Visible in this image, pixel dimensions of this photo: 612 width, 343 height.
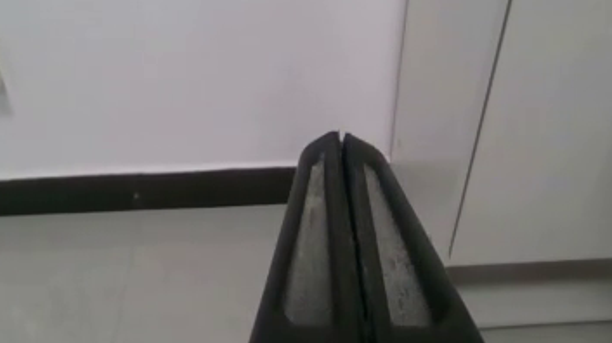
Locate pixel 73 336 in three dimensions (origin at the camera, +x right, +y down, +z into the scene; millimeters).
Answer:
(-261, 186, 625)

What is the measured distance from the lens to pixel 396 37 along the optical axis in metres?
0.66

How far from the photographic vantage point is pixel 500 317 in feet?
2.12

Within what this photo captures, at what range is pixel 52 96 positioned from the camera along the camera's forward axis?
660mm

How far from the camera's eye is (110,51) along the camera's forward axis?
635 millimetres

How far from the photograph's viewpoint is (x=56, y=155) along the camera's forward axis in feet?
2.32

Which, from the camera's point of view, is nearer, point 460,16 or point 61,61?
point 460,16

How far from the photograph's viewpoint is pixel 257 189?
76.0 centimetres

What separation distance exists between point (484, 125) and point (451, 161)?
57 millimetres

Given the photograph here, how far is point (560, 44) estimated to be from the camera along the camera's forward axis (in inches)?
16.45

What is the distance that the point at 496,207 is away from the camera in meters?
0.52

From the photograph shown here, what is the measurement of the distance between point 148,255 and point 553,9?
0.53 metres

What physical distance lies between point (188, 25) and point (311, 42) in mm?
140

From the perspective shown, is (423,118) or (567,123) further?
(423,118)

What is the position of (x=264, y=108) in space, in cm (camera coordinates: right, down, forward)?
(-5.3, -7.7, 70.0)

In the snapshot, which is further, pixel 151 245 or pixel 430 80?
pixel 151 245

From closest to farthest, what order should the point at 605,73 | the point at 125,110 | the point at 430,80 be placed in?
the point at 605,73
the point at 430,80
the point at 125,110

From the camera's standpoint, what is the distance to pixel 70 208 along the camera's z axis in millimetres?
743

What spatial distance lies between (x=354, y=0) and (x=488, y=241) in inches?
11.61

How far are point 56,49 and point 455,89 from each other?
0.43 meters

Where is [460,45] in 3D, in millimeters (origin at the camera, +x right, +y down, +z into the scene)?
(124, -101, 463)

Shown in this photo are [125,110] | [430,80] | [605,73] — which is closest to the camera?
[605,73]

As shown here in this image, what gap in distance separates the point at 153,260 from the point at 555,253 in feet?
1.51
